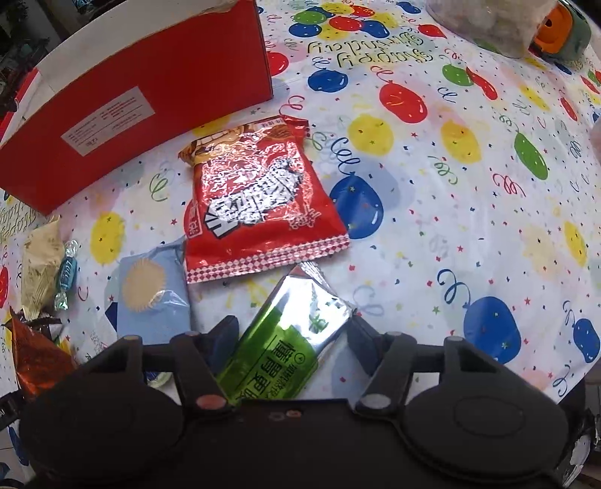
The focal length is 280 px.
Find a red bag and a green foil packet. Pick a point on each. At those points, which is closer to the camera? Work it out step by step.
Red bag: pixel (259, 211), depth ≈ 16.7 cm
Green foil packet: pixel (274, 359), depth ≈ 14.5 cm
Compare the depths: 14.5 < 16.7
Closer to the camera: green foil packet
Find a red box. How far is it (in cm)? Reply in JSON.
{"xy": [122, 84], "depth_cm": 14.4}
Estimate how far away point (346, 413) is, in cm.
5.5
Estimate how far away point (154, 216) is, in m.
0.20
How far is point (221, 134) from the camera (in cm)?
17.4
